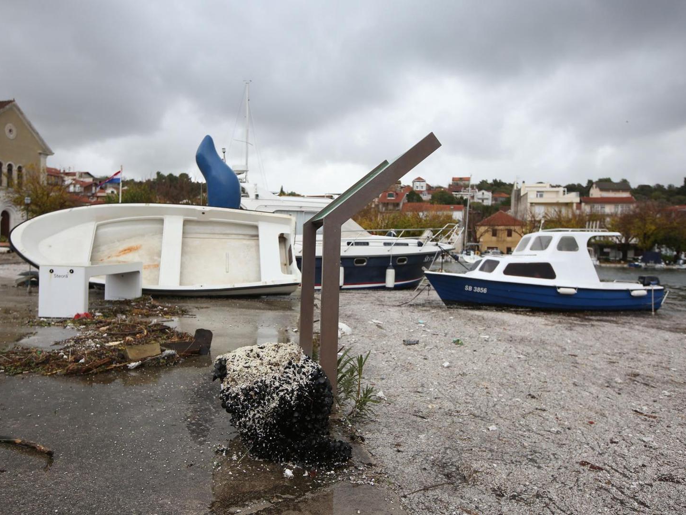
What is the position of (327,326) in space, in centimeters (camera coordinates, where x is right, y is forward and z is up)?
(-11, 361, -50)

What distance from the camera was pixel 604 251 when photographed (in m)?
70.0

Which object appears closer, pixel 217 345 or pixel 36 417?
pixel 36 417

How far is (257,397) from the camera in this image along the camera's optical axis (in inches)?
124

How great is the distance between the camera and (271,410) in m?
3.11

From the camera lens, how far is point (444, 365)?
257 inches

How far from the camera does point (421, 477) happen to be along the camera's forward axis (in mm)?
3319

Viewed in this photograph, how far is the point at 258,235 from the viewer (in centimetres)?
1211

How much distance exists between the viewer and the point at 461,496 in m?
3.12

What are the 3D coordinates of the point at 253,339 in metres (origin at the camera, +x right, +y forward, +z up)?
(-1.20, 6.68, -1.09)

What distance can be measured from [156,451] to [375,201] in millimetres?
68167

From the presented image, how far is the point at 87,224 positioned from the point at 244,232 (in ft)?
11.5

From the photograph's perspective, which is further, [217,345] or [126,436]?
[217,345]

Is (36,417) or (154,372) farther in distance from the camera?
(154,372)

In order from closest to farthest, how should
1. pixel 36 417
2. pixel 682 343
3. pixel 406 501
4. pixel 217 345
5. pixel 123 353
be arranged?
1. pixel 406 501
2. pixel 36 417
3. pixel 123 353
4. pixel 217 345
5. pixel 682 343

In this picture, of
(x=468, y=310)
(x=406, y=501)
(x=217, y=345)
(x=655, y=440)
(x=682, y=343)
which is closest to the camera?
(x=406, y=501)

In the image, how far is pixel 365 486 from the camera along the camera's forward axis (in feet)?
9.97

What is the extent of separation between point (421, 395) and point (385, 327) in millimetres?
4120

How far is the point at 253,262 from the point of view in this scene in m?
11.9

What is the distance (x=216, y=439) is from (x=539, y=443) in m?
2.57

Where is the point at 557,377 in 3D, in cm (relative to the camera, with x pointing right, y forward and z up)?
(271, 643, -152)

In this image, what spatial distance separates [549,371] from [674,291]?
24110 mm

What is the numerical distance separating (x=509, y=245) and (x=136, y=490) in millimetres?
77243
